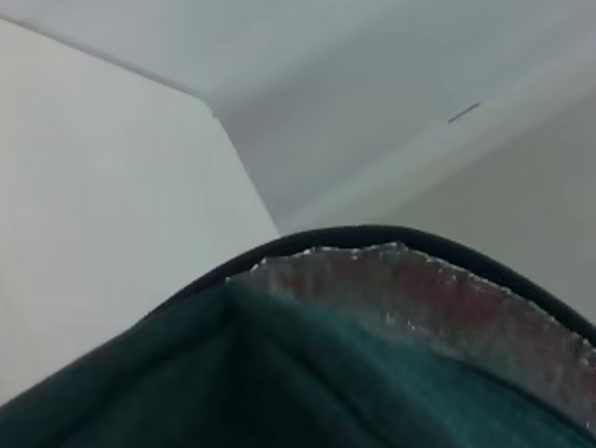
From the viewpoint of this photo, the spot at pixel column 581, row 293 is 1478 mm away.
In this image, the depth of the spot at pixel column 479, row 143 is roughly 1409 mm.
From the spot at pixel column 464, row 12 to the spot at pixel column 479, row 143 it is 505 mm.
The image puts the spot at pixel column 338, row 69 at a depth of 908 mm.
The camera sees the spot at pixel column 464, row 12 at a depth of 916 mm.
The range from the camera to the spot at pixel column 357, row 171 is 1254 mm.
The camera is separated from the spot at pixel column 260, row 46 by 790 mm.
